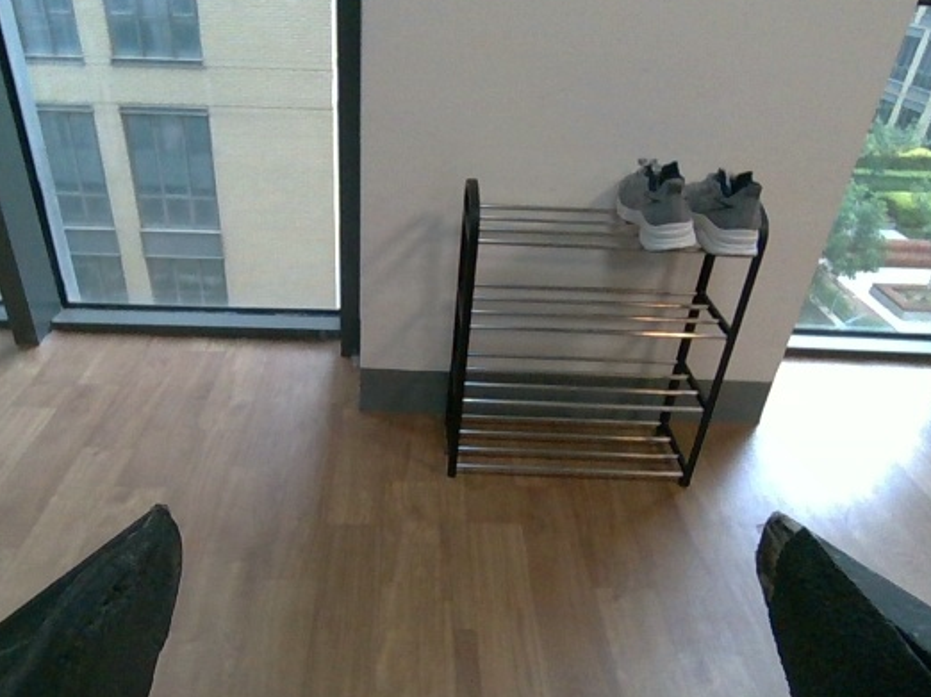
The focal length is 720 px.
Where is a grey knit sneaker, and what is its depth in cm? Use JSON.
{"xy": [651, 195], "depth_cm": 109.2}
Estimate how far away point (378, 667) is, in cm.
91.9
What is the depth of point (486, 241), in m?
1.25
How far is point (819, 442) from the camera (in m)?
1.35
